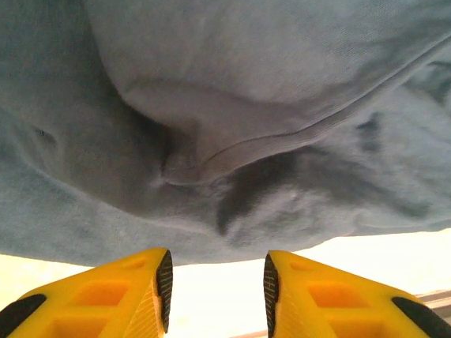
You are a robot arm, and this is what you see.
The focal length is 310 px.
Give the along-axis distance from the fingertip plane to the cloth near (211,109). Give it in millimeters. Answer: 59 millimeters
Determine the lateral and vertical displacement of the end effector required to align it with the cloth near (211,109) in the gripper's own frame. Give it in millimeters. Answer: left 3 millimeters / up 29 millimeters
